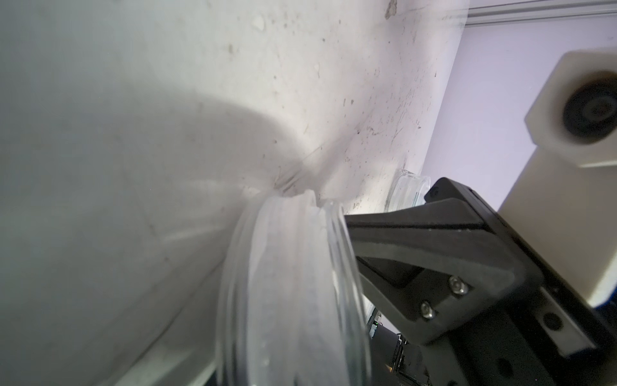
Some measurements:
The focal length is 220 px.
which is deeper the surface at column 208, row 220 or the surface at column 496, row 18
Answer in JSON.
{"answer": "surface at column 496, row 18"}

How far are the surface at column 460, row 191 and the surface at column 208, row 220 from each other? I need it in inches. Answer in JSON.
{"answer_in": 5}

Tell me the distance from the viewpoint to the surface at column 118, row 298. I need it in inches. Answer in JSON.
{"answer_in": 2}

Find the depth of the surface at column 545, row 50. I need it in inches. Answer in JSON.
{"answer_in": 21}

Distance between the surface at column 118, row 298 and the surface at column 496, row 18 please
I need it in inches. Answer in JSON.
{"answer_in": 34}

